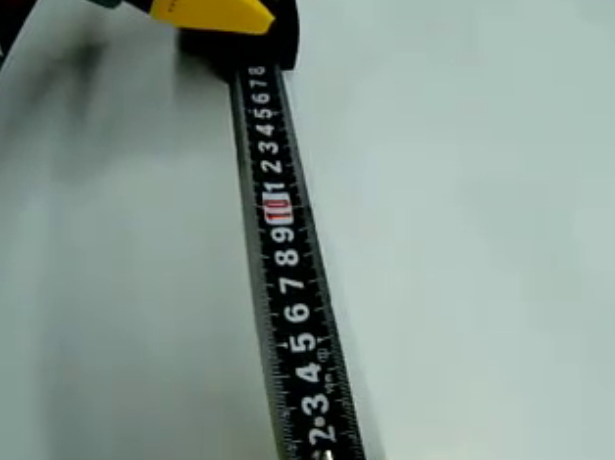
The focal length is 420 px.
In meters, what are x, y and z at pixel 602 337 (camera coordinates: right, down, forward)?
(0.113, 0.039, 0.127)

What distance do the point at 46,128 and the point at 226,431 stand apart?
199 millimetres

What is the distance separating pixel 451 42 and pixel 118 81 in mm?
187

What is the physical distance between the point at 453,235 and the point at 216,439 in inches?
4.51

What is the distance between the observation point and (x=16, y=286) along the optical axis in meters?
0.163

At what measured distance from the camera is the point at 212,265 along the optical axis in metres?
0.157

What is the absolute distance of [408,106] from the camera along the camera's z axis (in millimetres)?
181

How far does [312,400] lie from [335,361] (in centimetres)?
1.4

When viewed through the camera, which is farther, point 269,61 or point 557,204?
point 269,61

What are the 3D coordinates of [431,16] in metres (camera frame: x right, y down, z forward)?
(0.068, -0.124, 0.208)

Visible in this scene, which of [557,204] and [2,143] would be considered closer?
[557,204]

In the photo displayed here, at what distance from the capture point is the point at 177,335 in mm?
146

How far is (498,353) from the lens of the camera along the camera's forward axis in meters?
0.130

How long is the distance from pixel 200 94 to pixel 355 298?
12.9 cm

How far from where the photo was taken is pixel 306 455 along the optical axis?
4.02 inches

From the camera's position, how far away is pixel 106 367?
143mm

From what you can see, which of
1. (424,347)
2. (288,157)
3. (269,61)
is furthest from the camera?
(269,61)

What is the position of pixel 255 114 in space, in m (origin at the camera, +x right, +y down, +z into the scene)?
(-0.021, -0.047, 0.165)

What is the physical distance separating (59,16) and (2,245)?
0.714 feet

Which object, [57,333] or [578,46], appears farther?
[578,46]

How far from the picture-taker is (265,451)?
0.411 feet

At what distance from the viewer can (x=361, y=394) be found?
12.9cm

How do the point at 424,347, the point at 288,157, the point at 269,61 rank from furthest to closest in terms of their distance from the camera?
1. the point at 269,61
2. the point at 288,157
3. the point at 424,347
